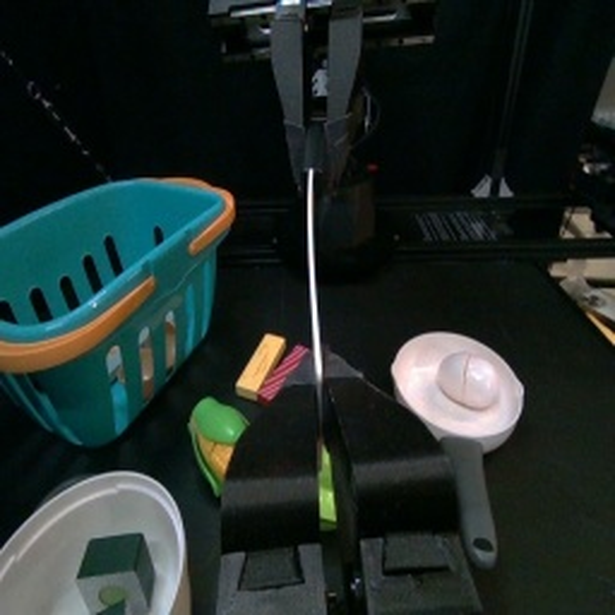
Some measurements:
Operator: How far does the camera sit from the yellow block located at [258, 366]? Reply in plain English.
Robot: The yellow block located at [258, 366] appears at a camera distance of 39.4cm.
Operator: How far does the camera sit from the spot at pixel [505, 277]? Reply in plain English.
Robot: The spot at pixel [505, 277] appears at a camera distance of 52.6cm.
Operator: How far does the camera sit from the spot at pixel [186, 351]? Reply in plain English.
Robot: The spot at pixel [186, 351] appears at a camera distance of 40.7cm.
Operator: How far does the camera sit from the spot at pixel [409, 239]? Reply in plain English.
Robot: The spot at pixel [409, 239] appears at a camera distance of 61.1cm.
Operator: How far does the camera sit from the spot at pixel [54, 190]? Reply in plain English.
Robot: The spot at pixel [54, 190] appears at a camera distance of 60.4cm.
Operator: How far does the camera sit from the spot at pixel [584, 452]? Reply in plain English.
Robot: The spot at pixel [584, 452] appears at a camera distance of 32.3cm.
